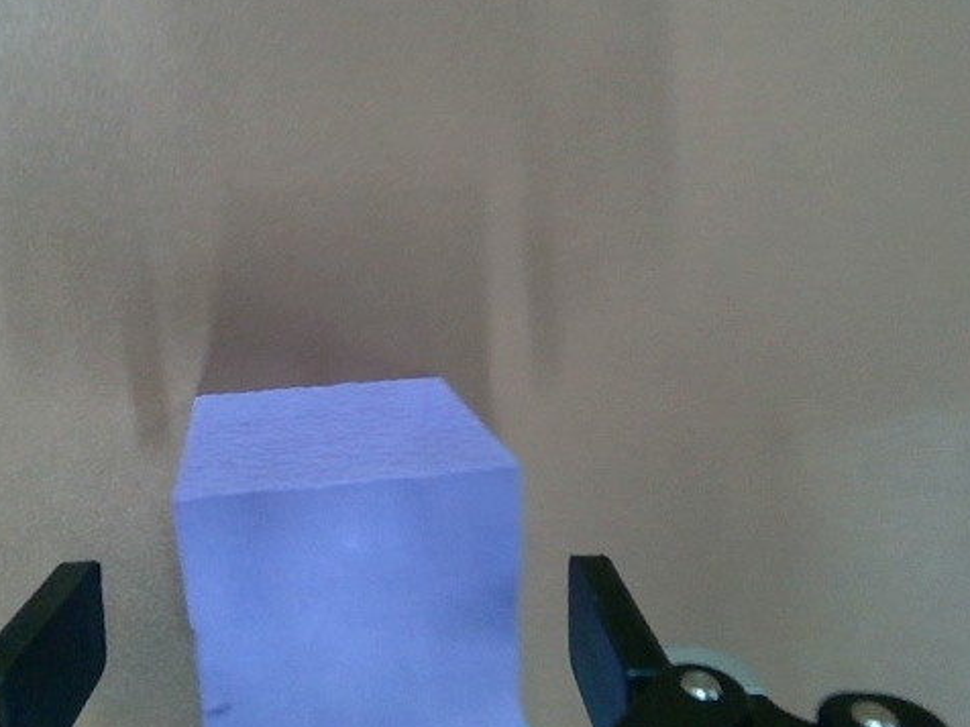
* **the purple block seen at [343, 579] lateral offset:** 3 mm to the right
